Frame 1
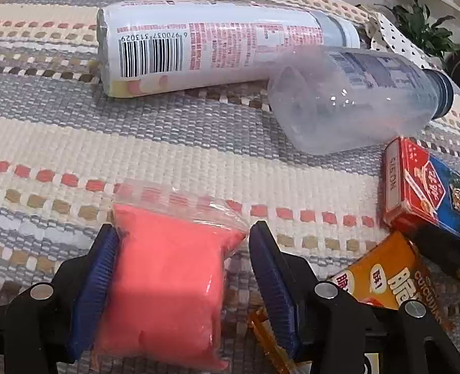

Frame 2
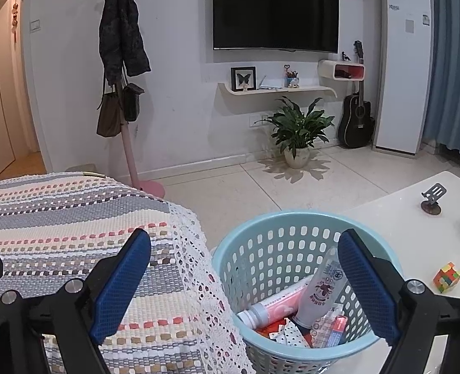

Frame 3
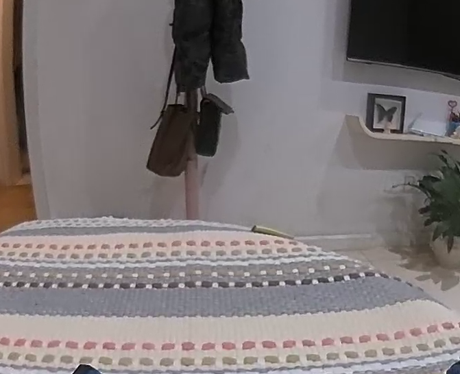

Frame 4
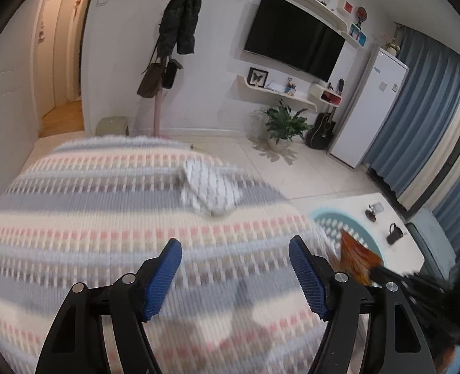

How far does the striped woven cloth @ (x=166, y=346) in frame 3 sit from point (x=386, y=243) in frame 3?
The distance is about 194.6 cm.

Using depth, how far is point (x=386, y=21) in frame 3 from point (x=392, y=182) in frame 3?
It's about 76.3 cm.

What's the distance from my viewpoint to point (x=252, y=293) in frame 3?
Roughly 30.9 cm from the viewpoint.

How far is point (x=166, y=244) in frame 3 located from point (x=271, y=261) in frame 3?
Estimated: 9.7 cm.

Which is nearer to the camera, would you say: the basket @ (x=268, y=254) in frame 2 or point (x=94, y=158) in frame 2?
I'd say the basket @ (x=268, y=254) in frame 2.

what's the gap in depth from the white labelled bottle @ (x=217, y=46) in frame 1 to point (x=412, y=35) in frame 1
It's 128.0 cm farther away.

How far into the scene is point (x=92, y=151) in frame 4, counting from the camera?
That's 24.1 cm.

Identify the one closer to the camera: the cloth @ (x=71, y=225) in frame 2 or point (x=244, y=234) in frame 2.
Looks like the cloth @ (x=71, y=225) in frame 2.

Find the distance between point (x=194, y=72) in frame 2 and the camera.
Somewhere near 163.3 cm.

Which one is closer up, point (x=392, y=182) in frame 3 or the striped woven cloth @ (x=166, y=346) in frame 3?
The striped woven cloth @ (x=166, y=346) in frame 3 is nearer.

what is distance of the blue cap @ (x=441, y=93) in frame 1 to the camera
The camera is 19.4 cm from the blue cap @ (x=441, y=93) in frame 1.

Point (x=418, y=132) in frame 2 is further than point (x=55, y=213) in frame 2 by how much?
Just about 157.8 cm.

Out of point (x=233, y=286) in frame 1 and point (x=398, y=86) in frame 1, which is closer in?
The nearer one is point (x=233, y=286) in frame 1.

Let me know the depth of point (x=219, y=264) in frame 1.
Its depth is about 10.9 cm.

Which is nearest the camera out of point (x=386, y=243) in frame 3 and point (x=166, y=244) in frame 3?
Point (x=166, y=244) in frame 3, by the look of it.

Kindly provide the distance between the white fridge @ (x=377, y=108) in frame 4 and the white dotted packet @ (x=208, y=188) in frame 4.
Approximately 248.7 cm.

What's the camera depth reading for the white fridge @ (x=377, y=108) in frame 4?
That's 163.2 cm.

